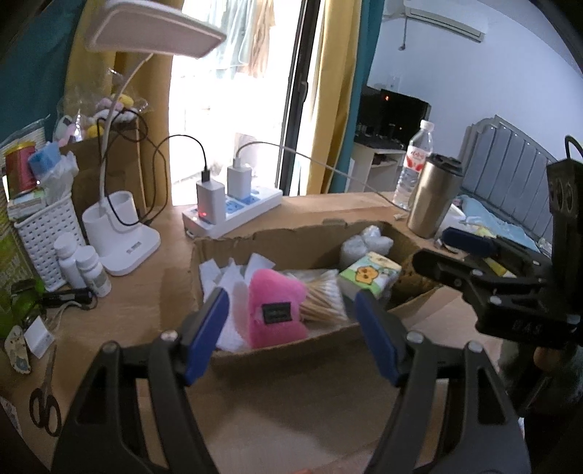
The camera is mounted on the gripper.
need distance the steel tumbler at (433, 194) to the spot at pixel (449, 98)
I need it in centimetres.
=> 193.3 cm.
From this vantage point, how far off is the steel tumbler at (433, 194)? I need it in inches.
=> 14.1 in.
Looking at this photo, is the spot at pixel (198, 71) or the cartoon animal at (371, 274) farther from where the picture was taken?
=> The spot at pixel (198, 71).
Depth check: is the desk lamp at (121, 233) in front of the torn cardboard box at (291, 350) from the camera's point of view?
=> No.
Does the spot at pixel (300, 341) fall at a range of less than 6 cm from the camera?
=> No.
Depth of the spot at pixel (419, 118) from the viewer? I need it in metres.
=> 1.402 m.
